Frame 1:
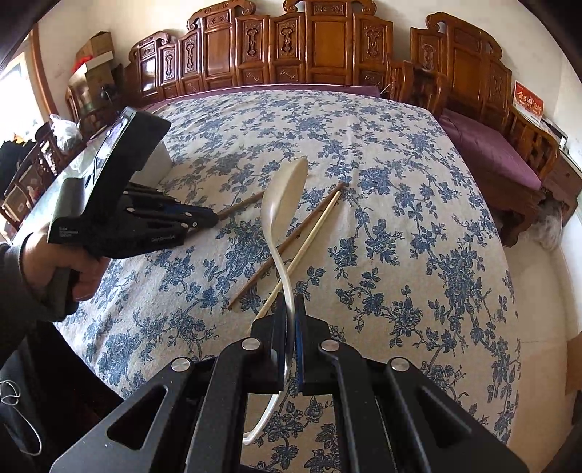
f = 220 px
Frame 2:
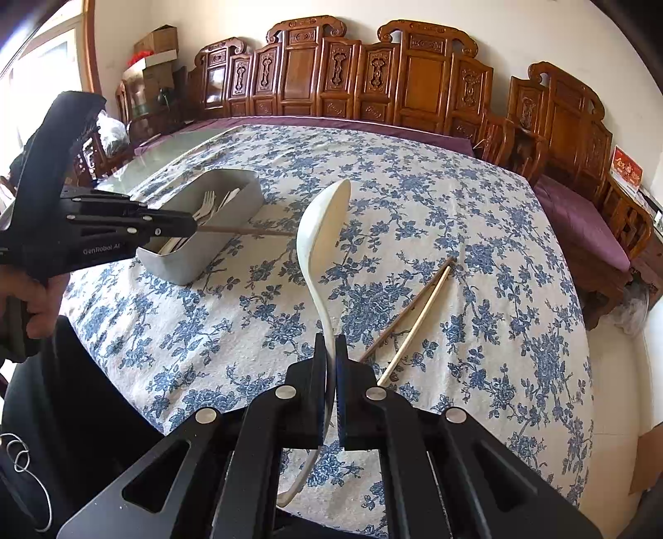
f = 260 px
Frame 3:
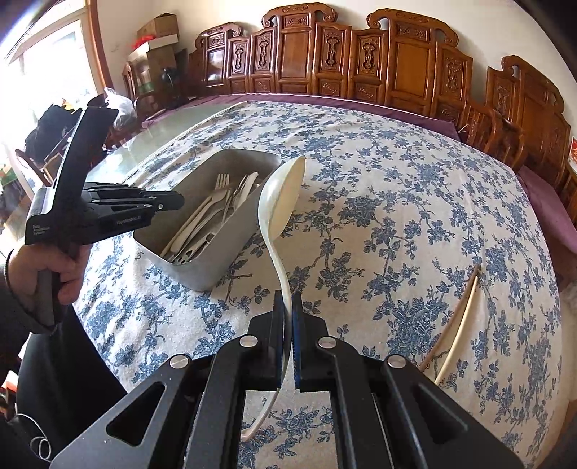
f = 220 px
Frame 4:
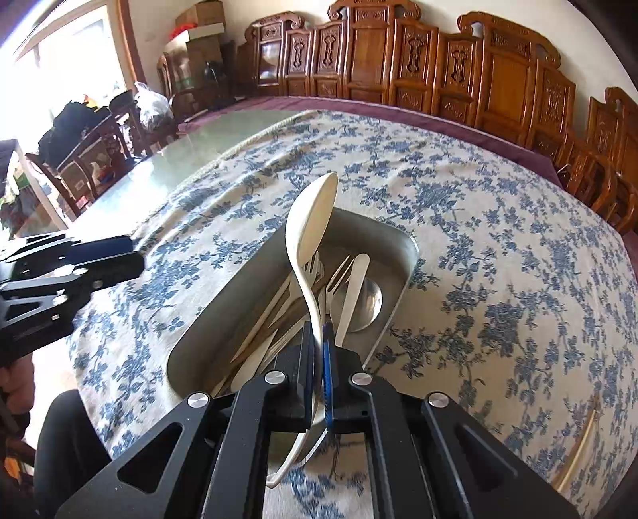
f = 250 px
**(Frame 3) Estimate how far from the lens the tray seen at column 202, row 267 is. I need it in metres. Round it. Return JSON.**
{"value_m": 0.20}

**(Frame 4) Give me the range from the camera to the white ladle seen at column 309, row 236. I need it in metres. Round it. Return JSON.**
{"value_m": 0.12}

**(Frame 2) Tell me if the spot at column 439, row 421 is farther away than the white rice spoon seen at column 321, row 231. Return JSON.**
{"value": false}

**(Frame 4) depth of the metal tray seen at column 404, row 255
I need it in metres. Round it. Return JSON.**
{"value_m": 0.21}

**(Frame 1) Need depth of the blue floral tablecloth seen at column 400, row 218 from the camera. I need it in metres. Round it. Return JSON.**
{"value_m": 0.24}

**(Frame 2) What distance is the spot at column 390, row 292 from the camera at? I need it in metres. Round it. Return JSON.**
{"value_m": 0.28}

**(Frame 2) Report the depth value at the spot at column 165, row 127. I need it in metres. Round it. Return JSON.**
{"value_m": 1.38}

